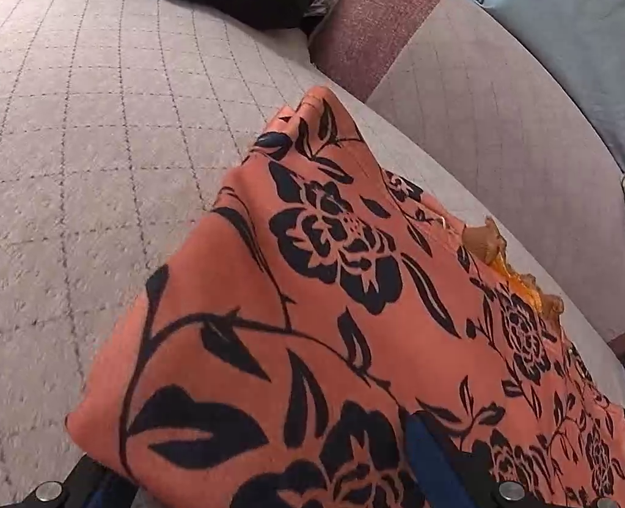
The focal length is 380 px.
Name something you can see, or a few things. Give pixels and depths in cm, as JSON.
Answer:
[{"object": "pink pillow", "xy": [493, 96], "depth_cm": 40.6}]

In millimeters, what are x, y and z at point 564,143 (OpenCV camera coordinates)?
(350, -167, 423)

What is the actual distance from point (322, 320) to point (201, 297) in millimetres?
48

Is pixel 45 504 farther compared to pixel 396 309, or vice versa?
pixel 396 309

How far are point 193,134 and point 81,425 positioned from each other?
0.175 meters

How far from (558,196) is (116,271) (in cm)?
53.6

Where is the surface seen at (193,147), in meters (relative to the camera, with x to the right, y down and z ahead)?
(-0.064, -0.061, 0.196)

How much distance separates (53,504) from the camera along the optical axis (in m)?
0.052

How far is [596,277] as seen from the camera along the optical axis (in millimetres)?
487

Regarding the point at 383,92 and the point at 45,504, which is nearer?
the point at 45,504

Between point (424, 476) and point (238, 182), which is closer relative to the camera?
point (424, 476)

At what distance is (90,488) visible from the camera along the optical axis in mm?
61

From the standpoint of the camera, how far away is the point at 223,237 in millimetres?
112

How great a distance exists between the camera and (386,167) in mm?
310

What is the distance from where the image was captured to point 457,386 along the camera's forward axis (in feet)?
0.515

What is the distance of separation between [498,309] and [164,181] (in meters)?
0.215

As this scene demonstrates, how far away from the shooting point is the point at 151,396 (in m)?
0.075

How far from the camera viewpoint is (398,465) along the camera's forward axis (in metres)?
0.114
